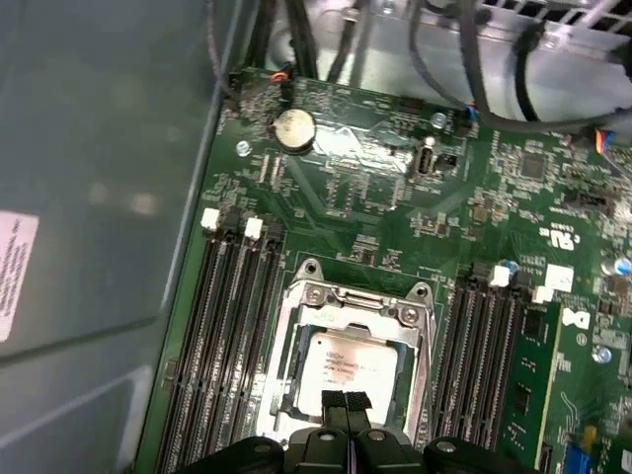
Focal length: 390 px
sensor-to-cpu cover at (x=355, y=301) distance:
188 millimeters
point (x=47, y=298)/point (x=128, y=173) closer to camera:
Point (x=47, y=298)
point (x=481, y=215) distance from the cpu cover at (x=355, y=301):
77 millimeters
viewer distance to point (x=589, y=357):
190 millimeters
